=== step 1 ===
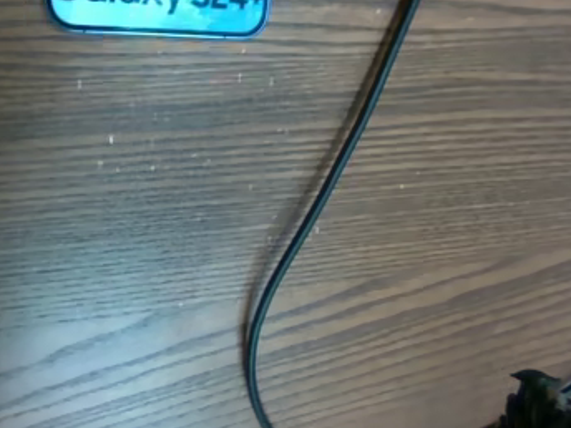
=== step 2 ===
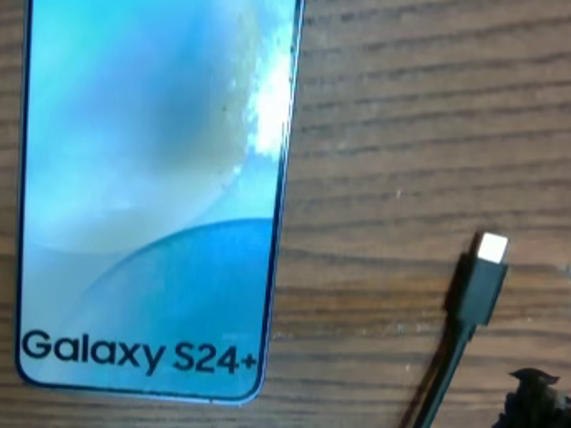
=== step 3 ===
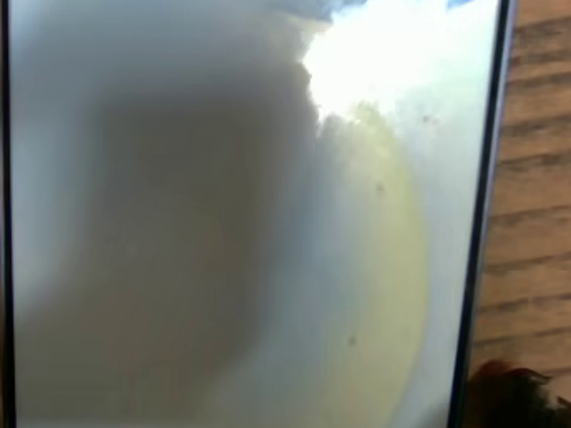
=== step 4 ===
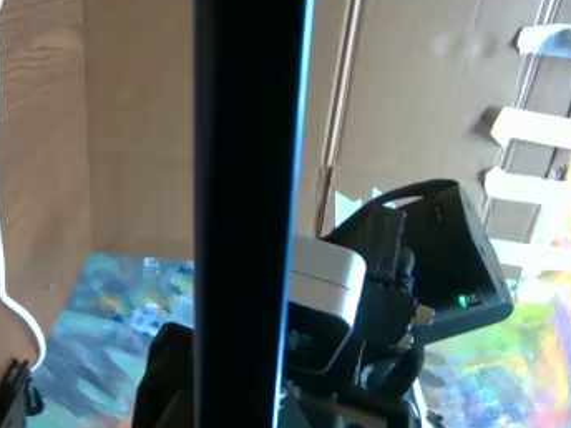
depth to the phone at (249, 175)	49 millimetres
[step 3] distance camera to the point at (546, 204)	98 millimetres
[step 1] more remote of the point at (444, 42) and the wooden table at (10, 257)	the point at (444, 42)
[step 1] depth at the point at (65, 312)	215 millimetres
